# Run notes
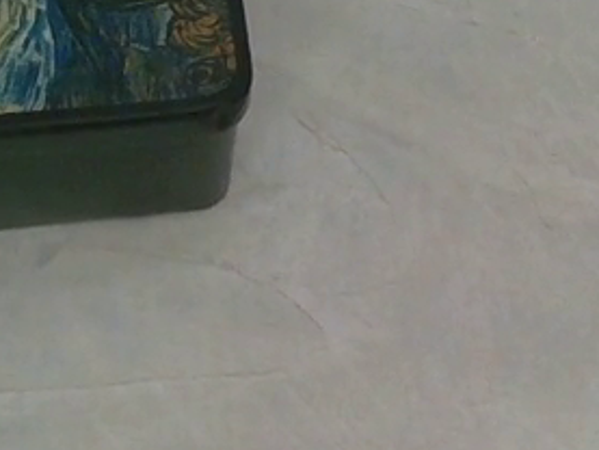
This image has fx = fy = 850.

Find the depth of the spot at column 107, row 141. 23.6cm
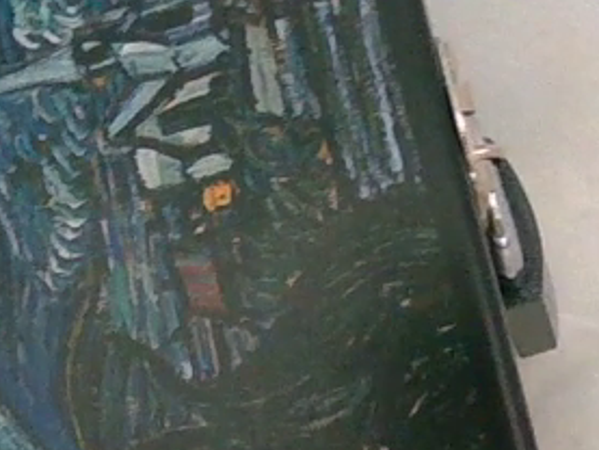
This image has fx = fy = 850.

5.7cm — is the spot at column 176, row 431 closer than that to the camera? no
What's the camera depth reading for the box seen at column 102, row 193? 9.1cm
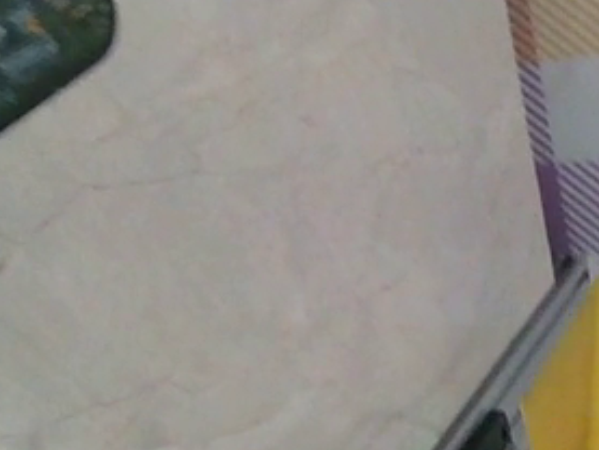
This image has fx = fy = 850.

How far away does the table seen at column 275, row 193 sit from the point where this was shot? 40.7cm
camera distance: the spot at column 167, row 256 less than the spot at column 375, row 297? yes
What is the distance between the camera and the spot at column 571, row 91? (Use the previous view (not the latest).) 17.8cm
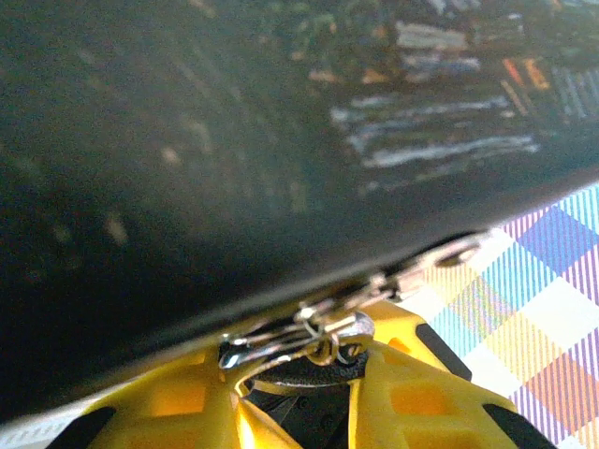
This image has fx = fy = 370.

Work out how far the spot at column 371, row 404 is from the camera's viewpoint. 6.3cm
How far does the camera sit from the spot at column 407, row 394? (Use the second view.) 8.2cm
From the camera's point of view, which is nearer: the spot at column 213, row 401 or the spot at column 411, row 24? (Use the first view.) the spot at column 213, row 401
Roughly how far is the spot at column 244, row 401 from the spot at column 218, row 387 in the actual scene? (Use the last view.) 1.5cm
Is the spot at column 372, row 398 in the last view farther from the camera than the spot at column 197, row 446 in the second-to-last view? no
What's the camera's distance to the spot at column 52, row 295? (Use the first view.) 29.5cm
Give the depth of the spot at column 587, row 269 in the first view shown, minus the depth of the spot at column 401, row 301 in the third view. -17.2cm
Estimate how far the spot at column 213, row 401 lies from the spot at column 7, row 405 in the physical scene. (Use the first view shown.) 6.7cm
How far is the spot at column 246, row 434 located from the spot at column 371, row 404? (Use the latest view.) 3.7cm
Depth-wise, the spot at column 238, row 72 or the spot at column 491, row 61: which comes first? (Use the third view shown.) the spot at column 238, row 72
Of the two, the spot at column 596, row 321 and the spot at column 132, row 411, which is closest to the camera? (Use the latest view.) the spot at column 132, row 411
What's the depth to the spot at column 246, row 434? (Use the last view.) 8.5cm
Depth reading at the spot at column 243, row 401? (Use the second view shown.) 8.6cm
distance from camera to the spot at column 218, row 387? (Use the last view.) 6.9cm
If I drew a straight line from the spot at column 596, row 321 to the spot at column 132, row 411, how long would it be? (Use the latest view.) 73.3cm
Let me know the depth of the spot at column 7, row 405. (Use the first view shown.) 28.2cm
